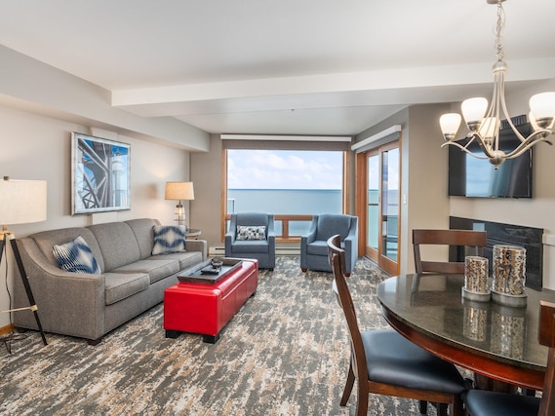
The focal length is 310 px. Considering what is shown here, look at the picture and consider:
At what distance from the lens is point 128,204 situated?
4.31 m

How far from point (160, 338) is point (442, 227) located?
3562 millimetres

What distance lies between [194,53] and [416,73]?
1.97 metres

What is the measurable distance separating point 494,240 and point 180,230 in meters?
3.82

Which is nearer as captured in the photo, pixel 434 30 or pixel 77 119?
pixel 434 30

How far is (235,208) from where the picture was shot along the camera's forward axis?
6.84 m

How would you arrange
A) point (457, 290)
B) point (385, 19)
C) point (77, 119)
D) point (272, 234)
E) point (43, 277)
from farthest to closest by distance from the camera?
point (272, 234) > point (77, 119) > point (43, 277) > point (385, 19) > point (457, 290)

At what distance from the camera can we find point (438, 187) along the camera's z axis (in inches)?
160

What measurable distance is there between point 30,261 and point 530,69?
15.0ft

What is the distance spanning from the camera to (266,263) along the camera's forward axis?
5.07m

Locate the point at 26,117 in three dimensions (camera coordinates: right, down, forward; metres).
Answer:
(-2.39, -0.86, 2.95)

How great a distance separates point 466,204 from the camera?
3791 mm

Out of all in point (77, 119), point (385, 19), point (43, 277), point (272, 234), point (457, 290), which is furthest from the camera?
point (272, 234)

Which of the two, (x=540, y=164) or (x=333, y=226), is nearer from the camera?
(x=540, y=164)

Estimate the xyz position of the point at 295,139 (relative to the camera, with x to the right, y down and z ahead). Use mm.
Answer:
(347, -1346, 6114)

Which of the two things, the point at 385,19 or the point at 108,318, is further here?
the point at 108,318

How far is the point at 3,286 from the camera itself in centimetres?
277

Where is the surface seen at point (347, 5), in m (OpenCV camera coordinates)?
(0.42, -1.23, 1.87)

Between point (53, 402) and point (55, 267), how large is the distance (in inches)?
49.1

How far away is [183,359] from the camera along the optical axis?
2.37 meters

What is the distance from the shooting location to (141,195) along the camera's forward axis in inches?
184

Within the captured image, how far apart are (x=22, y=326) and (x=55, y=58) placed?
238 cm

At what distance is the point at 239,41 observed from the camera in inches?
91.9
